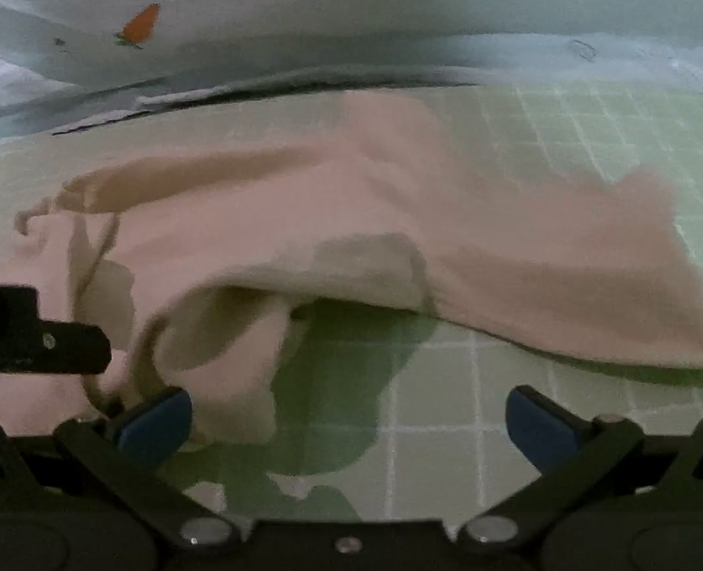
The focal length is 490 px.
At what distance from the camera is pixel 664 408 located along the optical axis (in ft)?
0.64

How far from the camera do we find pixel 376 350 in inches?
9.56

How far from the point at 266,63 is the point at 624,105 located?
346 millimetres

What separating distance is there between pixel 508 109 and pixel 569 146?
73 millimetres

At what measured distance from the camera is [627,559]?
0.04 meters

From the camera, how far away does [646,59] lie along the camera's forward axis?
412mm

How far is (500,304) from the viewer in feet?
0.76

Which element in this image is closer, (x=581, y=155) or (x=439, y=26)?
(x=581, y=155)

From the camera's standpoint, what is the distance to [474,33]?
41.3 centimetres

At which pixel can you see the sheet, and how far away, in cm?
(572, 285), 21.6 cm

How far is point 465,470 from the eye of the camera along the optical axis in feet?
0.64

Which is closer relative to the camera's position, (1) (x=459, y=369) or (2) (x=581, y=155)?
(1) (x=459, y=369)

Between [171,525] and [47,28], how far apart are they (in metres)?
0.54

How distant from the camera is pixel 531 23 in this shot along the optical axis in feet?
1.31

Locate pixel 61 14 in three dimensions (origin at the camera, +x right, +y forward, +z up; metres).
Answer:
(-0.294, 0.375, 0.271)

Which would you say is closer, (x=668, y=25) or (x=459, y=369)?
(x=459, y=369)

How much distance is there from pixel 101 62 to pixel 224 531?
0.53m

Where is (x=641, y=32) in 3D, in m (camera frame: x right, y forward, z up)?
(0.302, 0.393, 0.260)
